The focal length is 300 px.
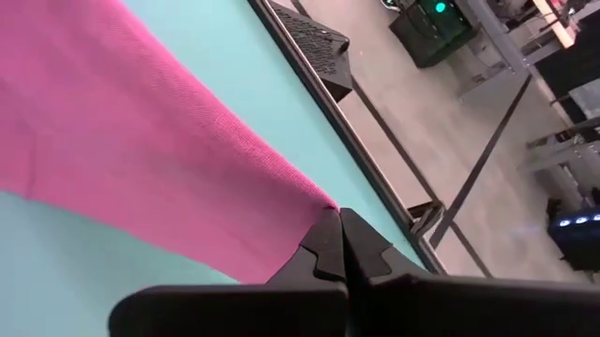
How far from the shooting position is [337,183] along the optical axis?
1.545 ft

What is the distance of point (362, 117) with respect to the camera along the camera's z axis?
1.833m

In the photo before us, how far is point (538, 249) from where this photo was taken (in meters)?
2.419

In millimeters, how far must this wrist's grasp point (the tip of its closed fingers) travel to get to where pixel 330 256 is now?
41

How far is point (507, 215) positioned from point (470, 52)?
1.452m

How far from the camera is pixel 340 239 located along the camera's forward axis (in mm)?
81

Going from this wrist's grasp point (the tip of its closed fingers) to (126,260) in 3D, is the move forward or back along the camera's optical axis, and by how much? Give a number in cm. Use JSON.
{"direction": "forward", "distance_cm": 17.3}

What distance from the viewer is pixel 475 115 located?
267.8cm

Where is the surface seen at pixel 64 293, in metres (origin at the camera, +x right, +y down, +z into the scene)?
(-0.202, 0.104, 0.250)

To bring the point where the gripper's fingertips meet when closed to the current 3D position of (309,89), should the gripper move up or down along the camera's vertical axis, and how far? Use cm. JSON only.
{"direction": "up", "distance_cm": 15.5}

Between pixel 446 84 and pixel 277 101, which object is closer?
pixel 277 101

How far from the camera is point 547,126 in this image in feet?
11.292

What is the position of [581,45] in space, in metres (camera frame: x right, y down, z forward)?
(2.527, -1.134, 2.737)

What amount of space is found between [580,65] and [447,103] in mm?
1503

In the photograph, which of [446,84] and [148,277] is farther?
[446,84]

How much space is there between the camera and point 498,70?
2538 mm

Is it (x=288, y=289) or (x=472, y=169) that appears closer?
(x=288, y=289)

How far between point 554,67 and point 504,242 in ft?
6.514

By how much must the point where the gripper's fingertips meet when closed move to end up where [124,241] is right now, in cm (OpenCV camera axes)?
(-18.5, 5.1, 17.8)

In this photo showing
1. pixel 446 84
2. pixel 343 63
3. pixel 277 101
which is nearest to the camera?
pixel 277 101

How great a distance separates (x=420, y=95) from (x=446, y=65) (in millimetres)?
729

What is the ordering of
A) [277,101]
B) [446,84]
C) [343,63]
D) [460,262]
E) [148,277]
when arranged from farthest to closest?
[446,84] → [460,262] → [343,63] → [277,101] → [148,277]

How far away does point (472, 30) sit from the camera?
2195 mm

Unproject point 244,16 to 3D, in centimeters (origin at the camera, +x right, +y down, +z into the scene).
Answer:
(-10.1, -25.4, 49.7)

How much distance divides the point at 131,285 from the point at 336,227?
271 mm

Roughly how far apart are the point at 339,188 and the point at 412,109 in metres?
1.885

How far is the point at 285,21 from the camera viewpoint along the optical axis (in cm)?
90.7
